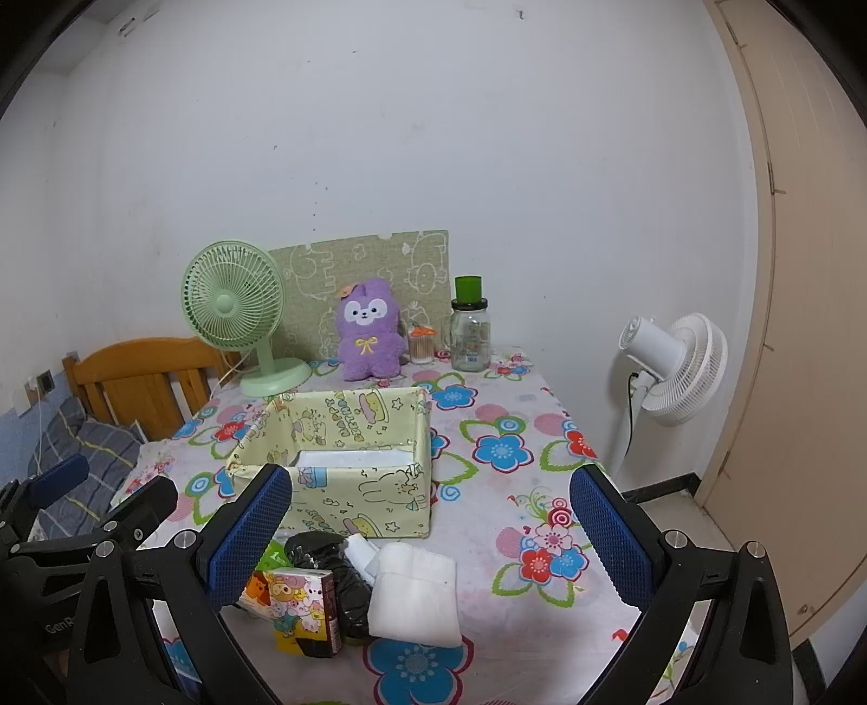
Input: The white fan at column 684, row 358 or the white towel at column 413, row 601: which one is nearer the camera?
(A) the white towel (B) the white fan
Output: A
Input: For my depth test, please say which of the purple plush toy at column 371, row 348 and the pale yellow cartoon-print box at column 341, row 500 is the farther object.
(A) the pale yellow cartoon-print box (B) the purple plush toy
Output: B
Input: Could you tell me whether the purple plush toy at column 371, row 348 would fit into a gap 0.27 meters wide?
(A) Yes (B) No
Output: A
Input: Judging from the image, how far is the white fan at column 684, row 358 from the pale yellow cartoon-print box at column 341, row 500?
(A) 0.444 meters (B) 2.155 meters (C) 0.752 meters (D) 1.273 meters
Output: C
